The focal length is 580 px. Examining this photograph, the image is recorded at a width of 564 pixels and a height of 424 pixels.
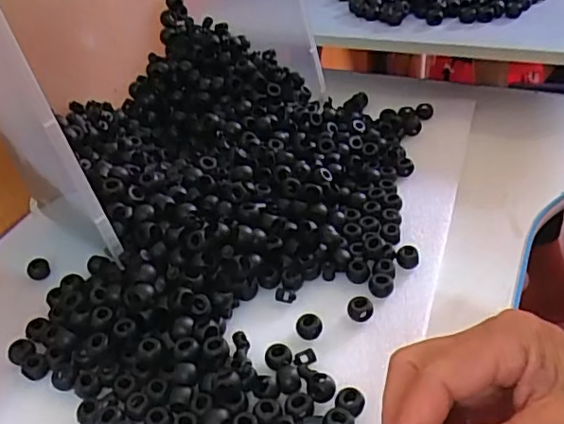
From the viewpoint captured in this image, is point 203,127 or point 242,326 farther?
point 203,127

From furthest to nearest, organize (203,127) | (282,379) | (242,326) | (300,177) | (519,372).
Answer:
(203,127) > (300,177) > (242,326) > (282,379) > (519,372)

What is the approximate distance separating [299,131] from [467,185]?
163 millimetres

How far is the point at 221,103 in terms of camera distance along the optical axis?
575 mm

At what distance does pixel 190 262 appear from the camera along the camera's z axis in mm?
421

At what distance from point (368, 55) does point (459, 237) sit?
0.289 meters

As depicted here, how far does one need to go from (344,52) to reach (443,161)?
199 millimetres

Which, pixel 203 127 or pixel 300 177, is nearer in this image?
pixel 300 177

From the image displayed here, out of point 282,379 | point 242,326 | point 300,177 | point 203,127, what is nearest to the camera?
point 282,379

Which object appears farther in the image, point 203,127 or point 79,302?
point 203,127

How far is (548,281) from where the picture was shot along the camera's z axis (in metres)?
1.039

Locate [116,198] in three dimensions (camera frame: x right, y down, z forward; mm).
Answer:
(-127, -11, 450)

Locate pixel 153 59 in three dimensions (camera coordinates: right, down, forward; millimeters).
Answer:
(-132, -158, 602)

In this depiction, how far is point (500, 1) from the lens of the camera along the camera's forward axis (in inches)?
25.31

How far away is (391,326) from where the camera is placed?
403 millimetres

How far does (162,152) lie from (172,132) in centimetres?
2.9

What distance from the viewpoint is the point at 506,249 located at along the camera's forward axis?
0.467m

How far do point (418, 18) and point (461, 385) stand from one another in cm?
50.6

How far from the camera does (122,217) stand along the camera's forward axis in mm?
445

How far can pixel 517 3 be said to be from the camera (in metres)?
0.653

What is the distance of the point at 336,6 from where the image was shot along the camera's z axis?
743 mm

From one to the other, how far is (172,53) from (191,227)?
0.841 feet

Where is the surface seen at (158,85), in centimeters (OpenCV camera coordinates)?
(-12.7, -13.0, 59.9)
